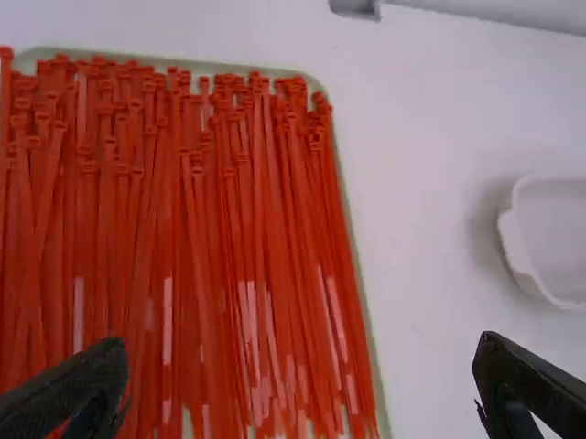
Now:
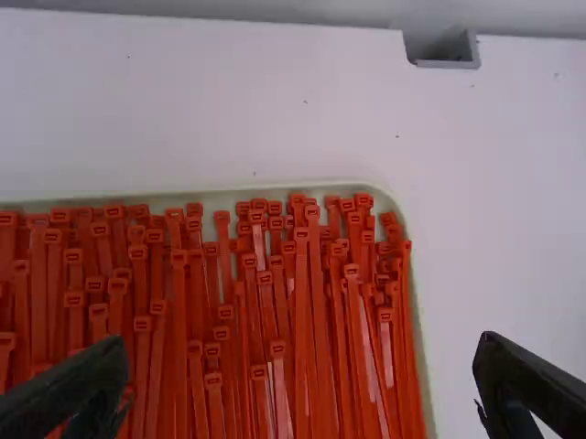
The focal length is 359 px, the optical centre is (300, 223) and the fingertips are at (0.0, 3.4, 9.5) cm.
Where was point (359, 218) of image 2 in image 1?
[297, 90]
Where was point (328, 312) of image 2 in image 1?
[276, 144]
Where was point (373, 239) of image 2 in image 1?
[306, 106]
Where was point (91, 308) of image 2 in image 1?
[116, 116]
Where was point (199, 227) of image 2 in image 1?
[189, 82]
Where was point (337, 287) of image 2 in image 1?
[282, 127]
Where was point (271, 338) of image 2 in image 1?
[237, 152]
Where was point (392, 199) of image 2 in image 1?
[320, 83]
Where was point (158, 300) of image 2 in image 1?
[162, 116]
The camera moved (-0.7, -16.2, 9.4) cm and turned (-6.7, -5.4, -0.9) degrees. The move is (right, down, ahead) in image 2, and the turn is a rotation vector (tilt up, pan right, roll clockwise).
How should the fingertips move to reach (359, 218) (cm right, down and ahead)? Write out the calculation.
In image 1: (297, 90)
Lens distortion: small
Without the rotation = (297, 90) rotated by (6.7, 5.4, 0.9) degrees = (334, 39)
Disparity in y = 39 - 218 = -179 px
Pixels from centre = 39 - 223 = -184 px
Depth = (focal length * move down - pixels from centre * move ahead) / disparity = (359 * (-16.2) - (-184) * 9.4) / (-179) = (-5815.8 - (-1729.6)) / (-179) = -4086.2 / (-179) = 22.8 cm
Right of the camera = (x - centre x) * depth / focal length = (359 - 300) * 22.8 / 359 = 3.7 cm
Down from the camera = (y - centre y) * depth / focal length = (218 - 223) * 22.8 / 359 = -0.3 cm
From the fingertips = (right, down, depth) - fingertips = (3.7, -0.3, 22.8) - (0.0, 3.4, 9.5) = (3.7, -3.7, 13.3) cm
Would closing now pinch that exact spot? no
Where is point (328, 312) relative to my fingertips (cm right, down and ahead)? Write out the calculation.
In image 1: (276, 144)
Lens distortion: small
Without the rotation = (276, 144) rotated by (6.7, 5.4, 0.9) degrees = (311, 99)
Disparity in y = 99 - 312 = -213 px
Pixels from centre = 99 - 223 = -124 px
Depth = (focal length * move down - pixels from centre * move ahead) / disparity = (359 * (-16.2) - (-124) * 9.4) / (-213) = (-5815.8 - (-1165.6)) / (-213) = -4650.2 / (-213) = 21.8 cm
Right of the camera = (x - centre x) * depth / focal length = (328 - 300) * 21.8 / 359 = 1.7 cm
Down from the camera = (y - centre y) * depth / focal length = (312 - 223) * 21.8 / 359 = 5.4 cm
From the fingertips = (right, down, depth) - fingertips = (1.7, 5.4, 21.8) - (0.0, 3.4, 9.5) = (1.7, 2.0, 12.3) cm
Would closing now pinch that exact spot? no
